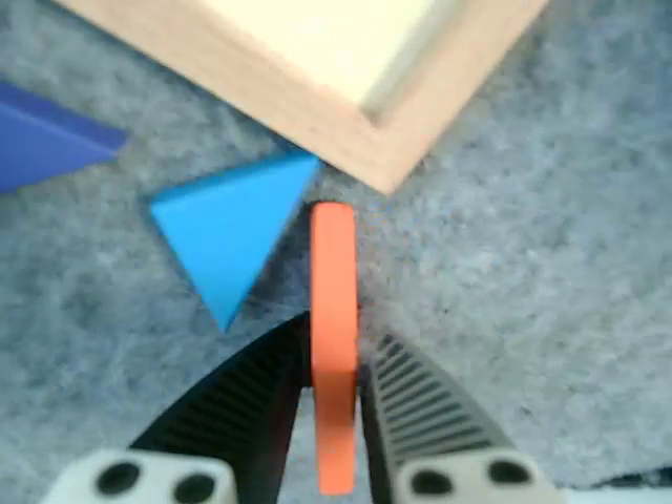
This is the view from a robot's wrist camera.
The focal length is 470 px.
Depth of the spot at pixel x=376, y=208 from the viewer, in inches? Reply in plain English. -> Around 4.1 inches.
depth from camera for the spot at pixel x=95, y=355
In inches, please. Reply in plain English. -> Around 4.8 inches.
Let me know the depth of the spot at pixel x=77, y=213. In inches, please. Reply in plain English. -> About 3.9 inches from the camera.
Of the spot at pixel x=437, y=102 and the spot at pixel x=459, y=362, is the latter farther from the camera? Reply YES or NO. -> YES
From the camera's point of view, which is nearer: the spot at pixel x=276, y=122 or the spot at pixel x=466, y=310? Reply in plain English. -> That's the spot at pixel x=276, y=122.
How far apart are the spot at pixel x=276, y=122 and the spot at pixel x=77, y=213 in real space, point to point, in inches? Reply in plain English. -> Looks like 1.9 inches.
